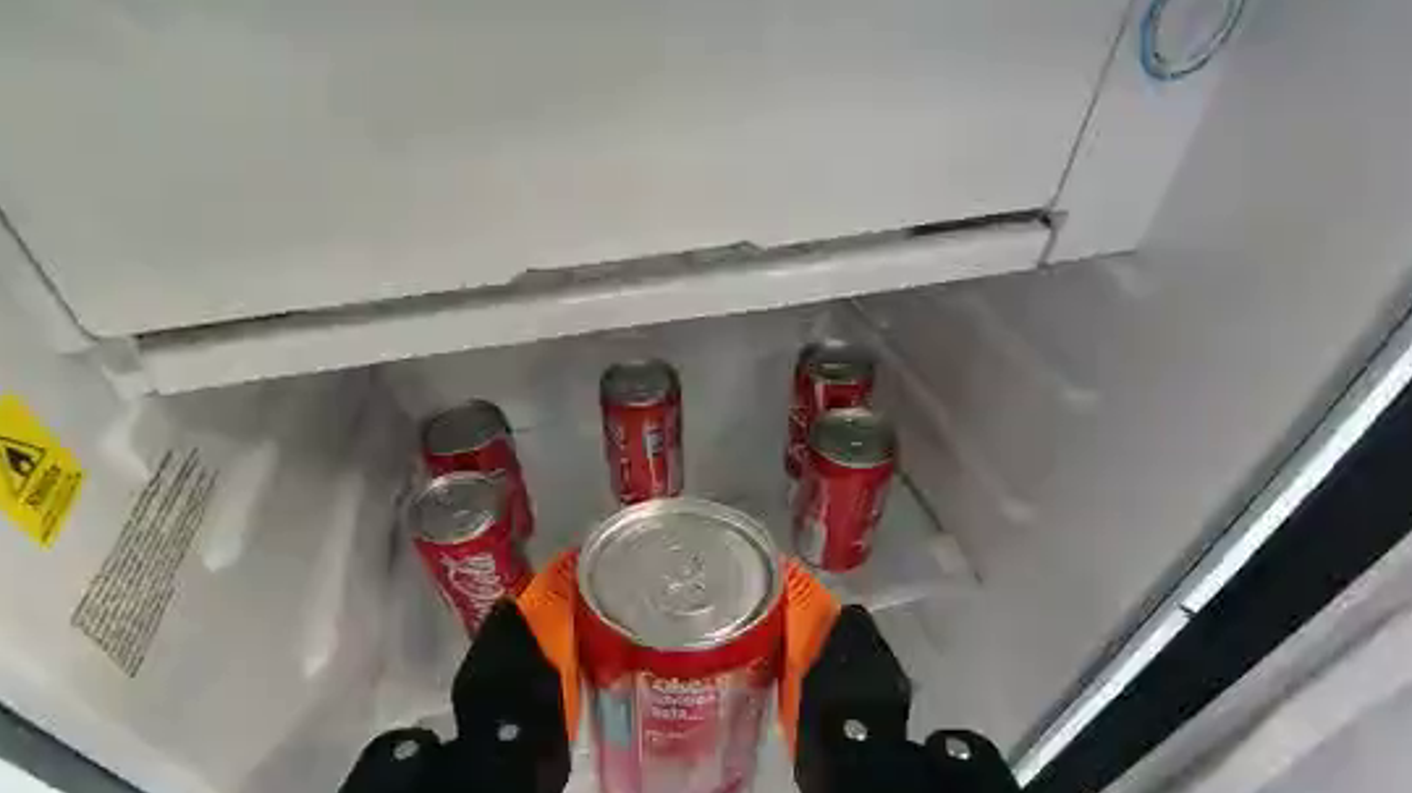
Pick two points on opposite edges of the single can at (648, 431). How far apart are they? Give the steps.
True span: about 5.4 cm
Endpoints: (603, 431), (682, 431)
Span in pixels = 682 - 603 = 79 px
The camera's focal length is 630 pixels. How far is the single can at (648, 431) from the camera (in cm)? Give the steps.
Distance from the camera = focal length * true span / span in pixels = 630 * 5.4 / 79 = 43.1 cm
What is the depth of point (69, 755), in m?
0.185
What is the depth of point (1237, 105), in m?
0.216
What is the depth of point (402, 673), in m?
0.389
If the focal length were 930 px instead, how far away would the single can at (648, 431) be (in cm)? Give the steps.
Distance from the camera = focal length * true span / span in pixels = 930 * 5.4 / 79 = 63.6 cm
